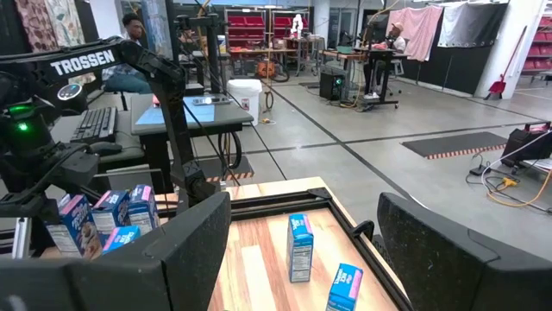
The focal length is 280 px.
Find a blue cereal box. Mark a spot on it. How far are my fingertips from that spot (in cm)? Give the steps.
Where the fingertips would meet: at (306, 203), depth ~ 10.9 cm
Blue cereal box: at (299, 232), depth ~ 53.5 cm
Forward = object depth - fingertip depth = 53.5 - 10.9 = 42.6 cm
Right of the fingertips ~ 2.8 cm
Down from the fingertips ~ 12.8 cm
Straight-line distance = sqrt(forward**2 + right**2 + down**2) = sqrt(42.6**2 + 2.8**2 + 12.8**2) = 44.6 cm
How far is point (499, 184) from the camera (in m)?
2.576
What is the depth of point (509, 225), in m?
2.042
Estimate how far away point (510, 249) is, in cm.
6.3
